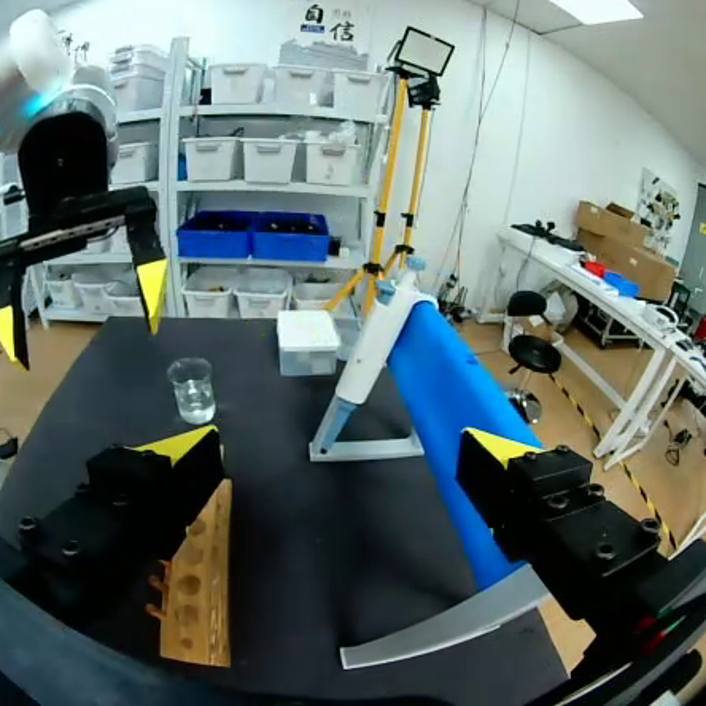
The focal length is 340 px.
1. To bring the white box near (307,341) to the blue pipette, should the robot move it toward the left or the right side of the image?
right
2. Would you say the white box near (307,341) is narrower than 10 in?
yes
3. Suppose the blue pipette doesn't move. Would the white box near (307,341) have to travel farther from the camera or closer to the camera to reach it?
closer
